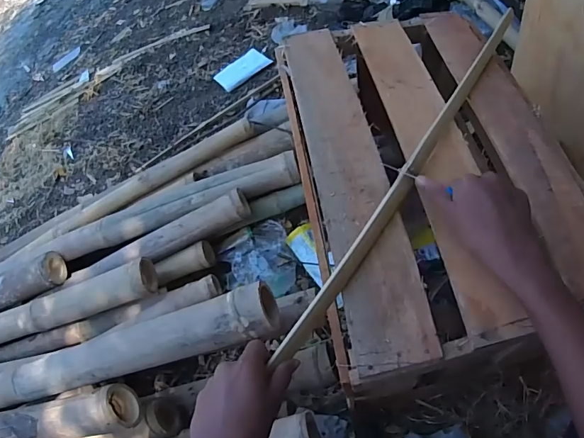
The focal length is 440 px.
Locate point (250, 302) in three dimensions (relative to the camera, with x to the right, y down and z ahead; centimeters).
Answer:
(-5.9, 11.8, 60.8)

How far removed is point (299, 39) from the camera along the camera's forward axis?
716 millimetres

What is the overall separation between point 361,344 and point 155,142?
3.776 ft

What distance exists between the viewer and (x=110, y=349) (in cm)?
65.2

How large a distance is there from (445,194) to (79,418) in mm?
670

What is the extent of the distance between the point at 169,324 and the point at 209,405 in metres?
0.325

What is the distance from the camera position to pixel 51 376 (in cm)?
69.1

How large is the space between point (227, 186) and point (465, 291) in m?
0.662

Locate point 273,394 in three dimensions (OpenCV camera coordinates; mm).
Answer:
(-17, 155, 363)

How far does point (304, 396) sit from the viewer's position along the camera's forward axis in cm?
79.0

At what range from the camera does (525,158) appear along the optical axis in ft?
1.676

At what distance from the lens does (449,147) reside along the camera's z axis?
542 mm

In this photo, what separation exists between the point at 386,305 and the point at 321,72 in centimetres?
38.4

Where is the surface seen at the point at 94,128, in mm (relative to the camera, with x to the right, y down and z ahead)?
(-776, -360, 1566)

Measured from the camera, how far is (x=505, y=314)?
0.404m

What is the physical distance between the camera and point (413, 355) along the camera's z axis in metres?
0.402

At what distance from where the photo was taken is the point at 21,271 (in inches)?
39.25
